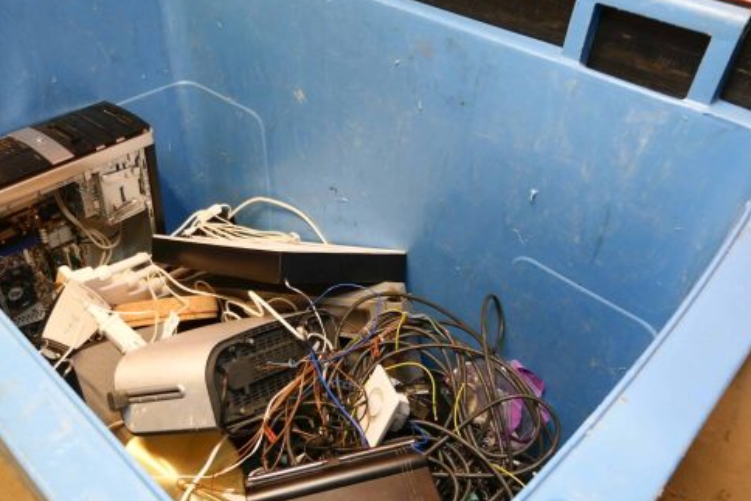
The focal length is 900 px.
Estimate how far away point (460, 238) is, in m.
1.46
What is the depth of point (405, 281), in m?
1.60
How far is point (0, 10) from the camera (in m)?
1.56
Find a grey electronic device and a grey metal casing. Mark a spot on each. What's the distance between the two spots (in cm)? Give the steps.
Grey electronic device: at (205, 377), depth ≈ 130.6 cm
Grey metal casing: at (177, 377), depth ≈ 131.2 cm
Gap across the image ≈ 4.1 cm
Depth gap = 131.2 − 130.6 = 0.6 cm
Distance = √(gap across the image² + depth gap²) = √(4.1² + 0.6²) = 4.1 cm
